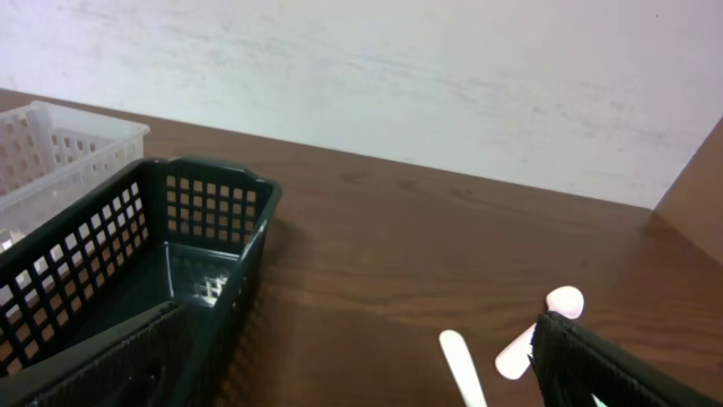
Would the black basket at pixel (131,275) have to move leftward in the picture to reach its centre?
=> No.
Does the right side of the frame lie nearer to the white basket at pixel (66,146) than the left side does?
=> No.
